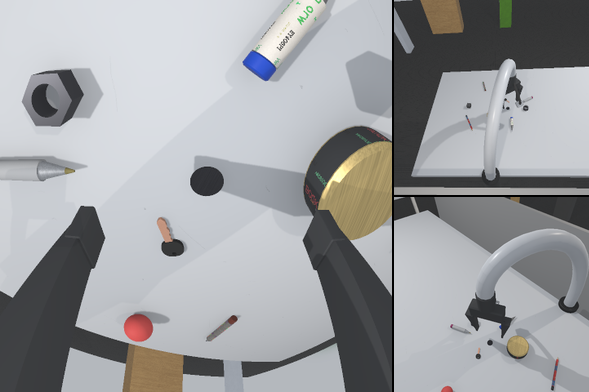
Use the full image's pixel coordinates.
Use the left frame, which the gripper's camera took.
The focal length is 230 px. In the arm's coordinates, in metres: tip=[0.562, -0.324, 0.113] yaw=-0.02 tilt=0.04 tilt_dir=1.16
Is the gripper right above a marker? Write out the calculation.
Marker: at (284, 37)
Where the gripper would land: (202, 160)
Gap right in the image ≈ 0.038 m
Gap up in the image ≈ 0.080 m
Image right, in the arm's axes = (cos(yaw), sin(yaw)) = (cos(-0.02), sin(-0.02)) = (1.000, -0.020)
Image up, in the arm's axes = (-sin(yaw), cos(yaw)) = (0.020, 1.000)
Move = gap right * image right + gap up * image up = 0.038 * (1.000, -0.020) + 0.080 * (0.020, 1.000) = (0.040, 0.079) m
Target = tip + move = (0.562, -0.324) + (0.040, 0.079) = (0.602, -0.245) m
Length of the move = sqrt(0.040^2 + 0.079^2) = 0.089 m
Lined up (within 0.02 m)? 0.089 >= 0.02, so no
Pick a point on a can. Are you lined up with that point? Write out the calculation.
Can: at (357, 180)
Where the gripper would land: (202, 160)
Gap right in the image ≈ 0.095 m
Gap up in the image ≈ 0.009 m (as if seen from straight overhead; perspective puts the point's pixel below the landing spot)
Image right, in the arm's axes = (cos(yaw), sin(yaw)) = (cos(-0.02), sin(-0.02)) = (1.000, -0.020)
Image up, in the arm's axes = (-sin(yaw), cos(yaw)) = (0.020, 1.000)
Move = gap right * image right + gap up * image up = 0.095 * (1.000, -0.020) + 0.009 * (0.020, 1.000) = (0.095, 0.007) m
Target = tip + move = (0.562, -0.324) + (0.095, 0.007) = (0.657, -0.317) m
Length of the move = sqrt(0.095^2 + 0.007^2) = 0.095 m
Lined up (within 0.02 m)? 0.095 >= 0.02, so no
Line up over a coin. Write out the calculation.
Coin: at (207, 182)
Where the gripper would land: (202, 160)
Gap right in the image ≈ 0.003 m
Gap up in the image ≈ -0.016 m
Image right, in the arm's axes = (cos(yaw), sin(yaw)) = (cos(-0.02), sin(-0.02)) = (1.000, -0.020)
Image up, in the arm's axes = (-sin(yaw), cos(yaw)) = (0.020, 1.000)
Move = gap right * image right + gap up * image up = 0.003 * (1.000, -0.020) + (-0.016) * (0.020, 1.000) = (0.003, -0.016) m
Target = tip + move = (0.562, -0.324) + (0.003, -0.016) = (0.565, -0.340) m
Length of the move = sqrt(0.003^2 + (-0.016)^2) = 0.016 m
Lined up already (within 0.02 m)? 0.016 < 0.02, so yes
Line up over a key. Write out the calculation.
Key: at (168, 243)
Where the gripper would land: (202, 160)
Gap right in the image ≈ -0.025 m
Gap up in the image ≈ -0.076 m
Image right, in the arm's axes = (cos(yaw), sin(yaw)) = (cos(-0.02), sin(-0.02)) = (1.000, -0.020)
Image up, in the arm's axes = (-sin(yaw), cos(yaw)) = (0.020, 1.000)
Move = gap right * image right + gap up * image up = -0.025 * (1.000, -0.020) + (-0.076) * (0.020, 1.000) = (-0.027, -0.075) m
Target = tip + move = (0.562, -0.324) + (-0.027, -0.075) = (0.535, -0.399) m
Length of the move = sqrt((-0.027)^2 + (-0.075)^2) = 0.080 m
Lined up already (within 0.02 m)? 0.080 >= 0.02, so no
